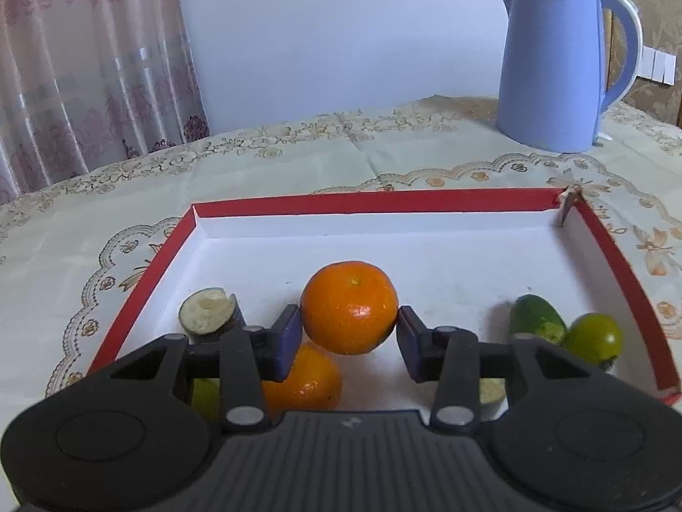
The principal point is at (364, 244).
**Question:** Give the blue kettle's coordinates in the camera frame, in cm, with axes x right, y down, z forward.
**Answer:** (24.7, -16.2, 37.3)

